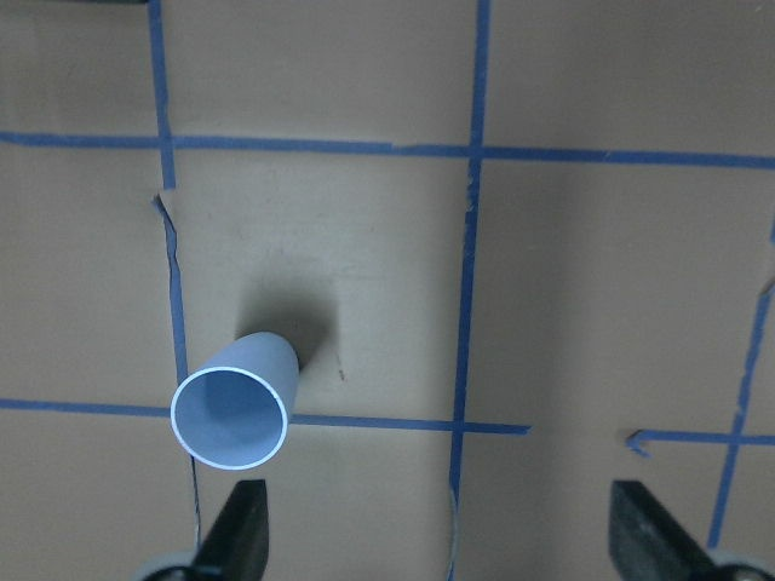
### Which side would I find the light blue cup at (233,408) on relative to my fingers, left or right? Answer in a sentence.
The light blue cup at (233,408) lies to the gripper's left.

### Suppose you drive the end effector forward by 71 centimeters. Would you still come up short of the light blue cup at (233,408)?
no

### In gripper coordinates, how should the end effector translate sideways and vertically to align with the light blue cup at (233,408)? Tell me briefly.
The gripper should go 14.1 centimeters left and 6.8 centimeters down.

